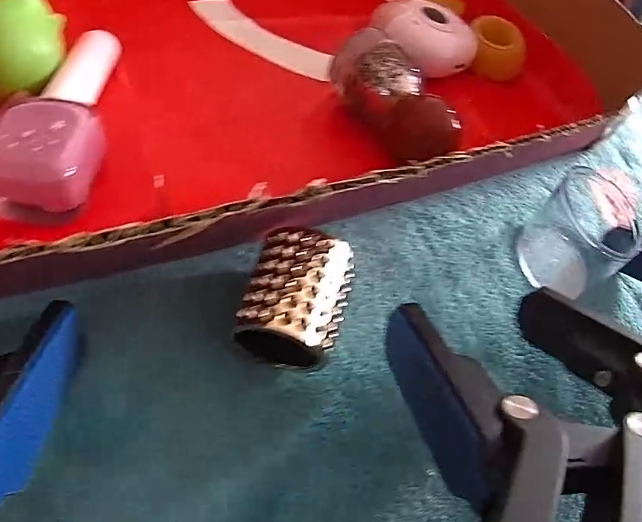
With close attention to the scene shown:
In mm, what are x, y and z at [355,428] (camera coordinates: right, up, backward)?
(10, -44, -120)

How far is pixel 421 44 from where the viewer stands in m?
0.185

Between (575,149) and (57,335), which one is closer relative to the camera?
(57,335)

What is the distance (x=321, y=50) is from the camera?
19.5cm

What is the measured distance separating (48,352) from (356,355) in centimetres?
8.0

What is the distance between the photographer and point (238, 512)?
10.1 centimetres

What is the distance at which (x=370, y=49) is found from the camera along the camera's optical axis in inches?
6.26

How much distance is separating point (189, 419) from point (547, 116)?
0.208 m

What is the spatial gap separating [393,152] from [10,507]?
160mm

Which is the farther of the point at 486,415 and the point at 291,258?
the point at 291,258

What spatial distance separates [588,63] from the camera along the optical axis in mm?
196

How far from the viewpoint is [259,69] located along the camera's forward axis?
6.93 inches

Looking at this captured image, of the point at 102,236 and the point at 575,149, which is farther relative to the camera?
the point at 575,149

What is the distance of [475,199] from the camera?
17.4cm

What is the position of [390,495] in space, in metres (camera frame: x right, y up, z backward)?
(0.020, -0.061, -0.112)

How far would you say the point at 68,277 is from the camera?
0.105 m

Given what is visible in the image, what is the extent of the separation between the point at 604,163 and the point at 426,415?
19.5 centimetres
